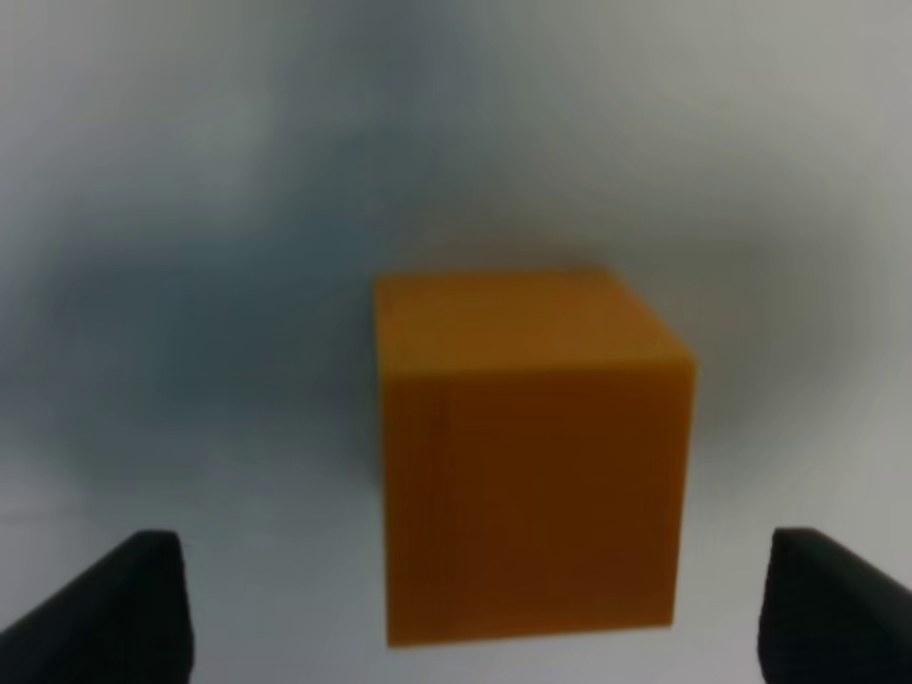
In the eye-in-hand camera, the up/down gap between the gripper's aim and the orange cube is three centimetres up.
